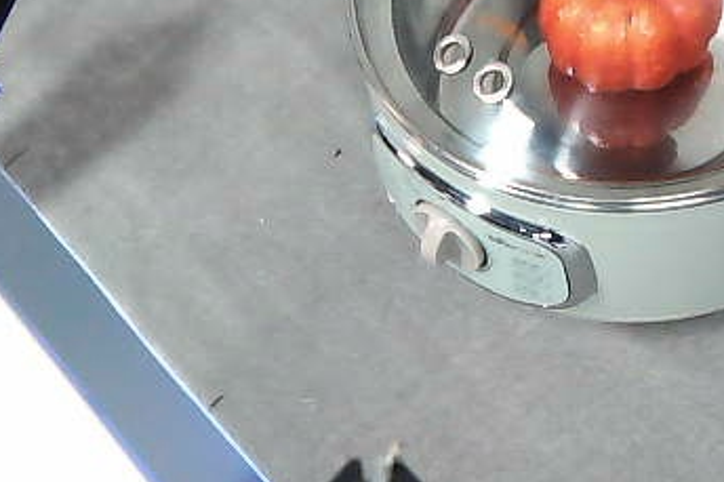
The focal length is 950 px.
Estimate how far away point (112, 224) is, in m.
0.561
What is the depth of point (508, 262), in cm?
40.4
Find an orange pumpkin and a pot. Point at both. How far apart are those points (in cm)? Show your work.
Orange pumpkin: at (626, 28), depth ≈ 41.9 cm
Pot: at (649, 207), depth ≈ 34.7 cm
Difference in the image plane ≈ 8.6 cm
Depth difference = 41.9 − 34.7 = 7.2 cm
Distance = √(difference in the image plane² + depth difference²) = √(8.6² + 7.2²) = 11.2 cm
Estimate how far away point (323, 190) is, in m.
0.541
